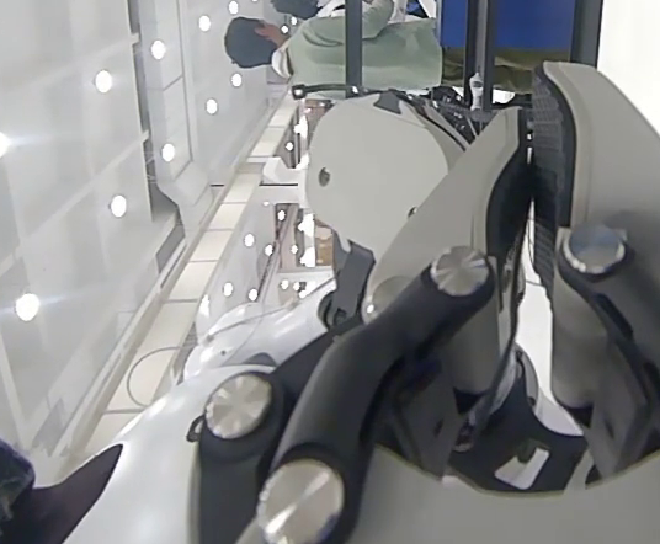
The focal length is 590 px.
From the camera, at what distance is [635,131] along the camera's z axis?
9.3cm

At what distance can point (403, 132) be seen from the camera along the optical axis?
0.573 ft

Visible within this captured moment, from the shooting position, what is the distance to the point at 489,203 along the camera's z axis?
0.102 m

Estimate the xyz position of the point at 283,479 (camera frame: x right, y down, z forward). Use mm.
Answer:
(-4, 22, 74)

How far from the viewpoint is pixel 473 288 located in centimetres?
8.7

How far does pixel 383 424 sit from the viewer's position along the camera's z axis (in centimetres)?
8.2

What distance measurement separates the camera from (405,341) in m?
0.085

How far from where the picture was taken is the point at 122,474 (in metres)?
0.591

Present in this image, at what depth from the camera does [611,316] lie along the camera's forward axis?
0.079 meters

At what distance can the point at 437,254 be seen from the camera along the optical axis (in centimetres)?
10.0

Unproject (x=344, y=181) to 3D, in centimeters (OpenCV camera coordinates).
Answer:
(0.6, -2.7, 19.4)

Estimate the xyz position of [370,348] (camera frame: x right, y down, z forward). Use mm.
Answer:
(6, 10, 85)
